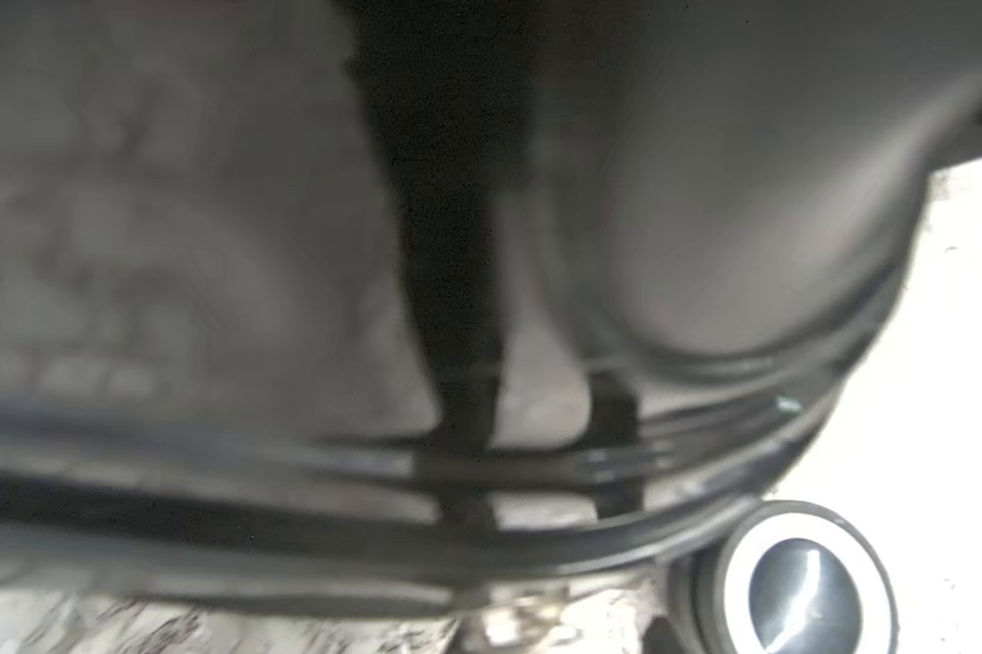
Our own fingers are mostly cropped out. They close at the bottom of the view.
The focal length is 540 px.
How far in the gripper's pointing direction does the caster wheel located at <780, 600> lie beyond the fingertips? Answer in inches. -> 2.0 inches
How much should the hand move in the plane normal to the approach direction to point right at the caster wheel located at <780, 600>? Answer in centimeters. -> 7.0 centimeters to the right, 5.5 centimeters down
